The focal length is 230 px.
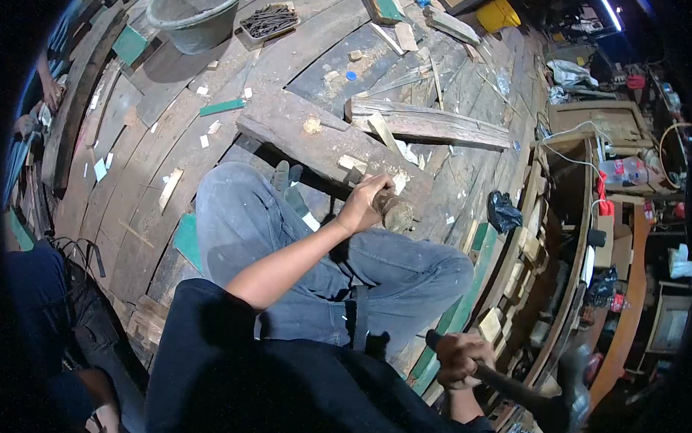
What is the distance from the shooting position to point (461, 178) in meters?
0.850

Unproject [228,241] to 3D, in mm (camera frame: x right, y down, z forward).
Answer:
(-187, 41, 329)

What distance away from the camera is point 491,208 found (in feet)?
3.052

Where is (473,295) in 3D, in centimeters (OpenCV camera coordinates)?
(56.3, 35.9, 86.5)

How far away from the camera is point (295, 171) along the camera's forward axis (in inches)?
20.26

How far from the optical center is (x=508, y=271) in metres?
0.897

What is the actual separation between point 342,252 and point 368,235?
0.278 ft

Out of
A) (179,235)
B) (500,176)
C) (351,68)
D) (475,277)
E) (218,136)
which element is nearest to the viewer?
(179,235)

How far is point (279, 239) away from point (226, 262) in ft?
0.339

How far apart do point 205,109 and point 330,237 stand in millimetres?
488

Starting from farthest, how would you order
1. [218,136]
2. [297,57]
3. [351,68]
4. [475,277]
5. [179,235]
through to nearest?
[475,277]
[351,68]
[297,57]
[218,136]
[179,235]

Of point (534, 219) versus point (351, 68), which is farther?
point (534, 219)

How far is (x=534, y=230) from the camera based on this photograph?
3.255ft

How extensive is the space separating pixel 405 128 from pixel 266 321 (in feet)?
2.088

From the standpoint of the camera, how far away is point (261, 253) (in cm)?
35.9

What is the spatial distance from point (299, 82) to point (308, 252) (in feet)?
1.640

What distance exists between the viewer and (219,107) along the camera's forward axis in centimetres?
50.2

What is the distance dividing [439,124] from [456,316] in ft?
2.508

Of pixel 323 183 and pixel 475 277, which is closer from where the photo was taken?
pixel 323 183

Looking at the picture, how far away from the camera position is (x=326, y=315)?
42.4 centimetres

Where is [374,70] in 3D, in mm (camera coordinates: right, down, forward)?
(92, -497, 663)

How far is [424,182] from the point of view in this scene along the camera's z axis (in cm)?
65.5

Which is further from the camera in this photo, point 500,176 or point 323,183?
point 500,176
